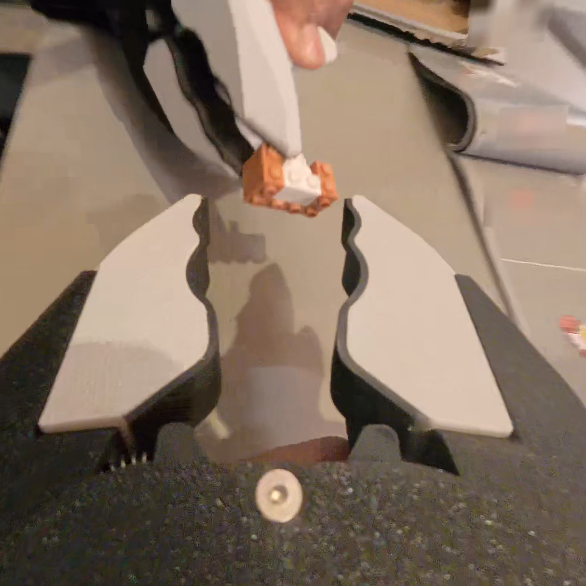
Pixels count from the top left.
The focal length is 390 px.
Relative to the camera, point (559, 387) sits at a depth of 2.9 inches.
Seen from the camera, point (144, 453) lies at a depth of 2.8 inches.
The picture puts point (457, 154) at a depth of 11.3 inches.
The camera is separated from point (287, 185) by 5.1 inches.
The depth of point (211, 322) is 3.2 inches.
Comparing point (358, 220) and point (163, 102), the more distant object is point (163, 102).
